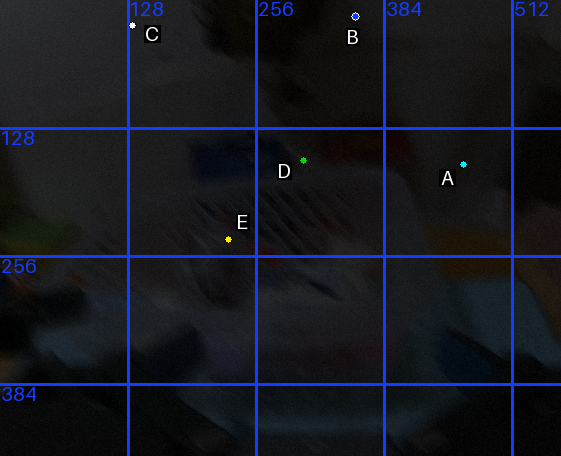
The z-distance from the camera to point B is 0.908 metres.
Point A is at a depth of 1.112 metres.
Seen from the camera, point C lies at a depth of 0.880 metres.
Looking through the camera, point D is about 1.091 metres away.
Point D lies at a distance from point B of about 0.460 metres.
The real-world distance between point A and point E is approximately 1.048 metres.
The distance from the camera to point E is 0.321 metres.
